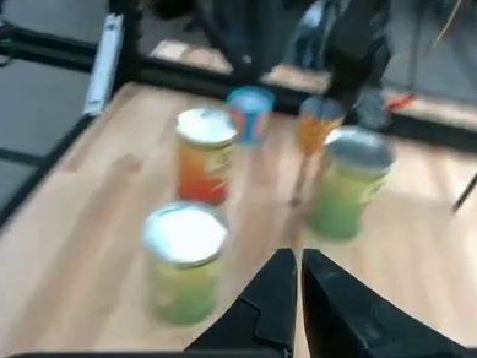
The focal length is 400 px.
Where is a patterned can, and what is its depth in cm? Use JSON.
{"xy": [357, 162], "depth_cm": 36.0}
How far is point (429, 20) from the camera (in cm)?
379.2
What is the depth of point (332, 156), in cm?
36.2
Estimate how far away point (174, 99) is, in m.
0.649
